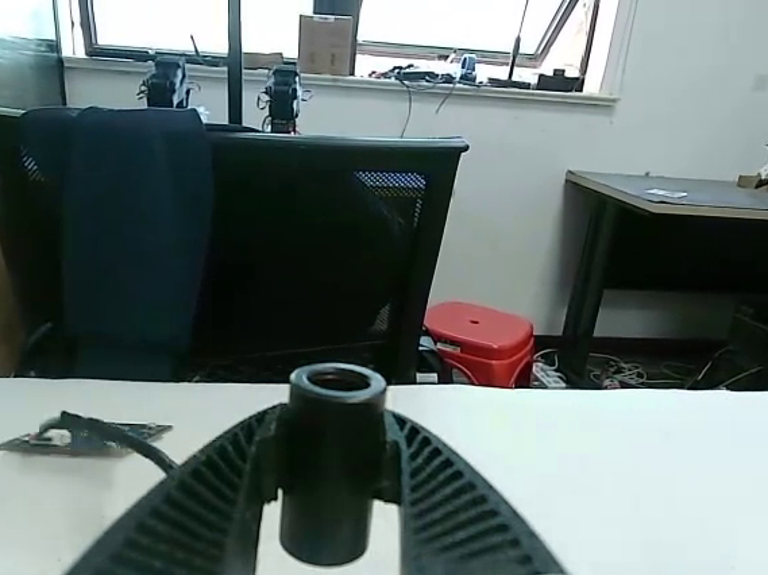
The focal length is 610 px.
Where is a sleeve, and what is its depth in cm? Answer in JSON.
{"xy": [332, 466], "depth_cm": 12.5}
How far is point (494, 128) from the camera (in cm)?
248.5
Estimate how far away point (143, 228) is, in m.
0.622
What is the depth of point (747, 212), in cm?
178.3
